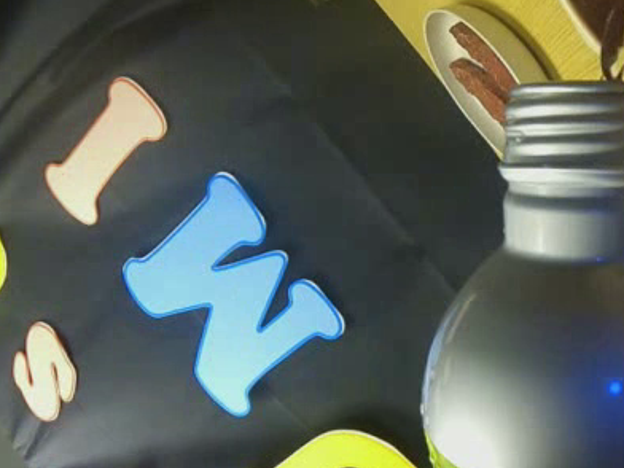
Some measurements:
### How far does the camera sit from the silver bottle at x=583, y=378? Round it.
around 6cm

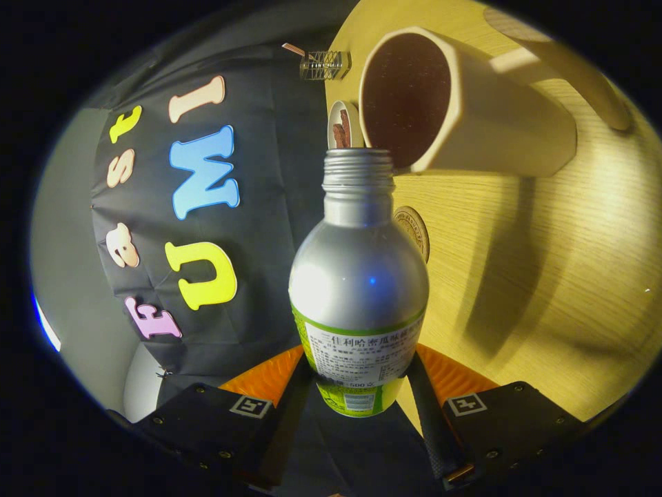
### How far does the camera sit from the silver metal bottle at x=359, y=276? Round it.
around 8cm

